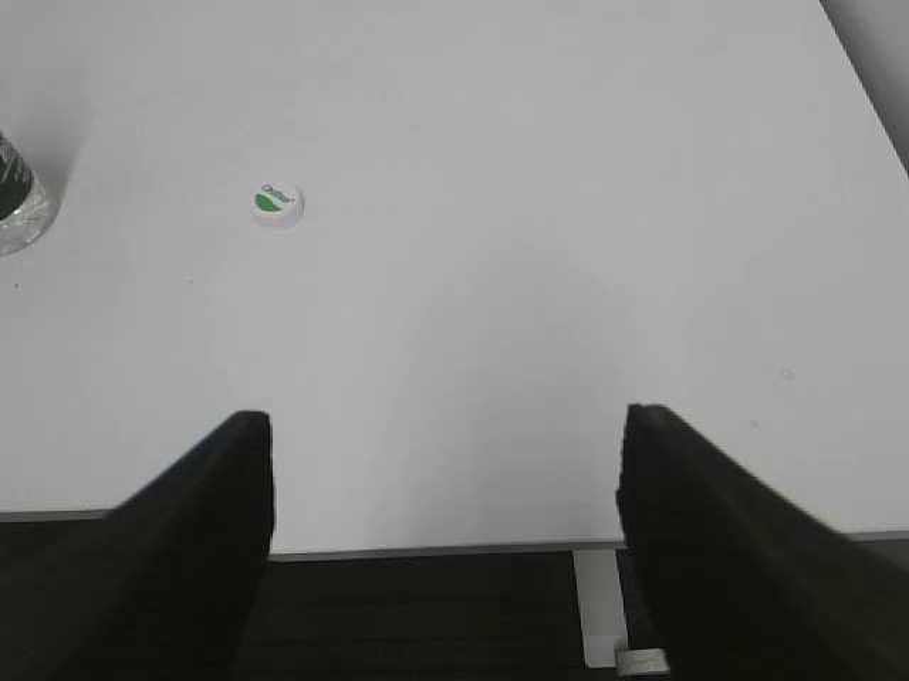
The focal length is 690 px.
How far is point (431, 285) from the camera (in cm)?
41.6
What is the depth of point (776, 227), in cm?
44.0
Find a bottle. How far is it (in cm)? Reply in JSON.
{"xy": [26, 206], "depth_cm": 40.8}
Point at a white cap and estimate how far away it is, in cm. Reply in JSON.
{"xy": [276, 206], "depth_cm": 44.4}
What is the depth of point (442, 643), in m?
1.005
